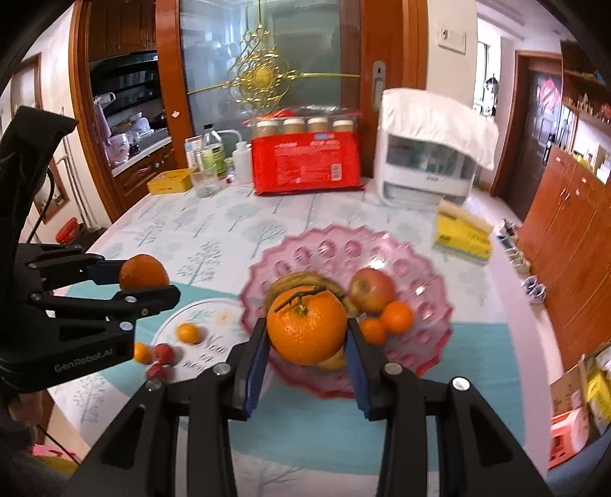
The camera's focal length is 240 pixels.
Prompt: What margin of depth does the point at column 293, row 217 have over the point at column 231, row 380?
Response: 18.0 in, approximately.

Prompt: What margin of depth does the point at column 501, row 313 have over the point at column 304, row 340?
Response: 8.5 in, approximately.

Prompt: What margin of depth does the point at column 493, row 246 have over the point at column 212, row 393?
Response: 15.0 in, approximately.

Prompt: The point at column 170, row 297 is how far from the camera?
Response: The depth is 5.6 in.

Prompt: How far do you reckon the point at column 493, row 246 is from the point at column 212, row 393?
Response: The distance is about 24.9 in.

